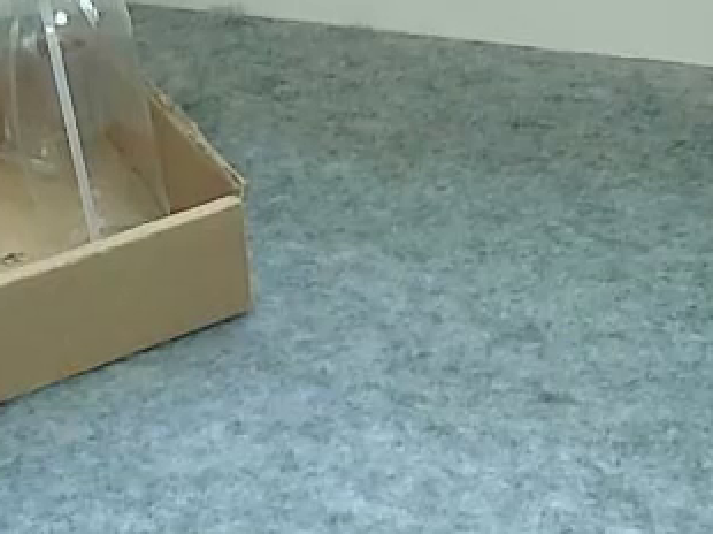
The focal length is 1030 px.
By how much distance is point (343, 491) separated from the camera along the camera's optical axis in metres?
0.258

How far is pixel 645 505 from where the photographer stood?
9.93 inches

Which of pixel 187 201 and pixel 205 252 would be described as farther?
pixel 187 201

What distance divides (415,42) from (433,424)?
23.1 centimetres

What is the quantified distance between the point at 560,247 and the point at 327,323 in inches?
3.21

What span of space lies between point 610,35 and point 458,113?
7.7 cm

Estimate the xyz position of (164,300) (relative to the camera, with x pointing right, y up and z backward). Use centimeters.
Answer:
(-5.5, -0.9, -29.5)

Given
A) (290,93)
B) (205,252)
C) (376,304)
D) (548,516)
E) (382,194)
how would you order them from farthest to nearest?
(290,93) > (382,194) > (376,304) > (205,252) > (548,516)

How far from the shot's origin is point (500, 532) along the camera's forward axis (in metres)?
0.246

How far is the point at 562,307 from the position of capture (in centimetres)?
31.5

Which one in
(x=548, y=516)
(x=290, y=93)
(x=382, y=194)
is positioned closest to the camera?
(x=548, y=516)

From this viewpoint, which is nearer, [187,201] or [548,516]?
[548,516]

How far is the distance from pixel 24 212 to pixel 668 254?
216 mm

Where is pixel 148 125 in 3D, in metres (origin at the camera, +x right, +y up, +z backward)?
(-0.066, 0.044, -0.331)

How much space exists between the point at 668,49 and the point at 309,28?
0.152 m

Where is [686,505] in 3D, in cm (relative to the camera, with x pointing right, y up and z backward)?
(8.0, -5.8, -25.2)

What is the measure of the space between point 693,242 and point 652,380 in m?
0.068

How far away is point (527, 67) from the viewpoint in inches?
17.26

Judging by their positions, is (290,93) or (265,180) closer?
(265,180)

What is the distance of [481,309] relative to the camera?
1.034ft

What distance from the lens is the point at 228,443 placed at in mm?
273

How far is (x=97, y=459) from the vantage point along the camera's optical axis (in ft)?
0.883

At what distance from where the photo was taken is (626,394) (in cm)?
28.4
